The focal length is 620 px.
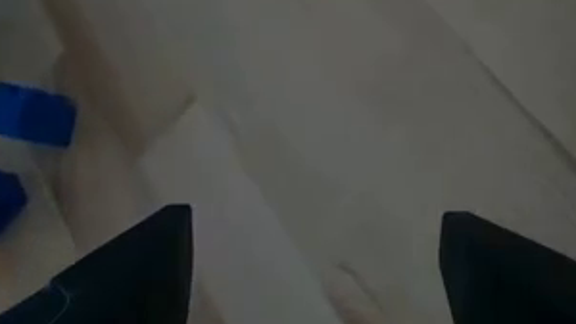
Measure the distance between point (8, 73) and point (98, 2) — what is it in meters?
0.072

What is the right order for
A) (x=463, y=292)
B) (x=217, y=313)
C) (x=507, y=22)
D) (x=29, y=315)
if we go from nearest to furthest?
(x=29, y=315)
(x=463, y=292)
(x=507, y=22)
(x=217, y=313)

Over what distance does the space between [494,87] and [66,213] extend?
0.199 meters

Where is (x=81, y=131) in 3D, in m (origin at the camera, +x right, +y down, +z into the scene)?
(-0.098, -0.015, 0.293)

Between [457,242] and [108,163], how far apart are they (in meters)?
0.212

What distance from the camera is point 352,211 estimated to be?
0.220 m

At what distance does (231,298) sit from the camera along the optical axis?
24.1 cm

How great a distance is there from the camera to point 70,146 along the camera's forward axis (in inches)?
11.62

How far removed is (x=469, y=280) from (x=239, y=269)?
154 millimetres

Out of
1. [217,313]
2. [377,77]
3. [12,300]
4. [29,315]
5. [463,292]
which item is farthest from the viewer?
[12,300]

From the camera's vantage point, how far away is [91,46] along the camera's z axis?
0.971 ft

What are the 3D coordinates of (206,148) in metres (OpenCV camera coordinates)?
(-0.034, -0.006, 0.255)

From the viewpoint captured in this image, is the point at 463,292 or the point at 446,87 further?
the point at 446,87

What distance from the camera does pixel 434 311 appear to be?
0.666 feet

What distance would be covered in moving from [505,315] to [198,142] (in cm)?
18.6

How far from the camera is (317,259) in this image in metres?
0.225

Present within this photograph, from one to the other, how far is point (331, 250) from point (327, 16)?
8.7cm

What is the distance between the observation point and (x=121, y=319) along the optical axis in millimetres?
70

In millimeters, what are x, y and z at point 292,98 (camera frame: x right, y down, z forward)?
(2, -24, 237)

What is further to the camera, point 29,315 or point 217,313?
point 217,313

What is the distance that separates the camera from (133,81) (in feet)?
0.918

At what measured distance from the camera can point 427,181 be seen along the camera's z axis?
20.8 cm

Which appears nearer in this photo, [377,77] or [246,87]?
[377,77]
